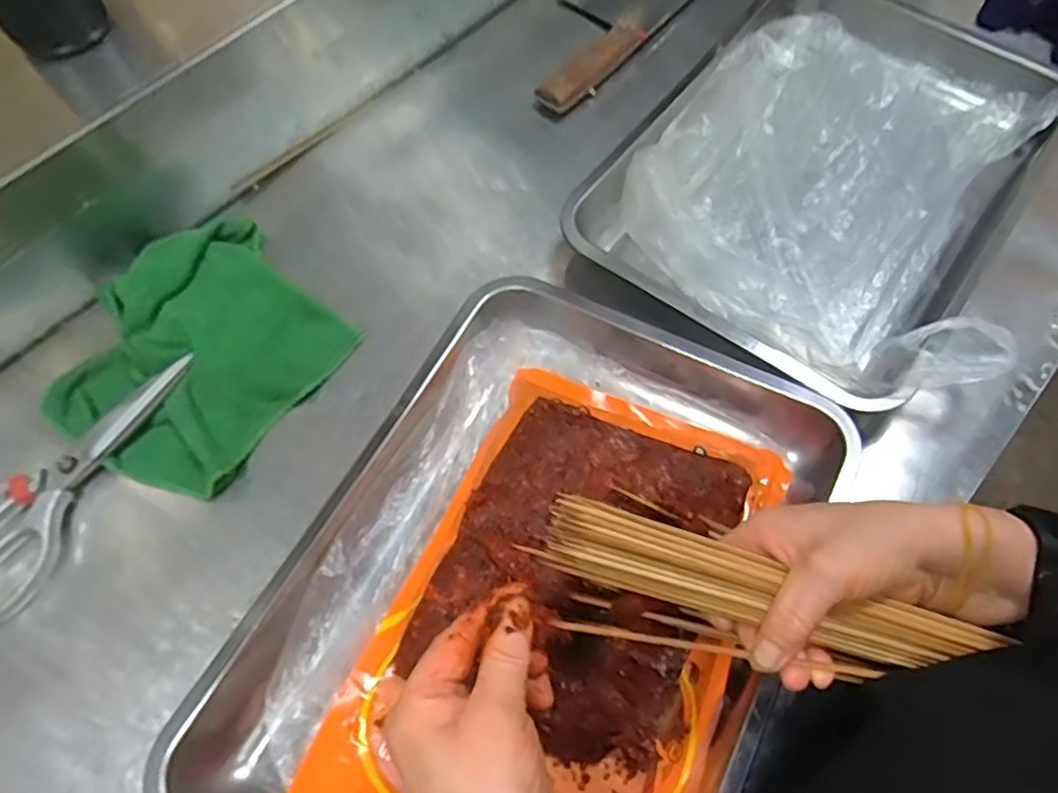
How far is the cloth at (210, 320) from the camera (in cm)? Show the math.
Edge pixels: (254, 223), (59, 432)
Real size ≈ 20.8 cm
Size in the image = √((254 - 59)² + (432 - 223)²) = 286 px
Focal length ≈ 690 px
Distance = focal length × real size / size in the image = 690 × 20.8 / 286 = 50.2 cm
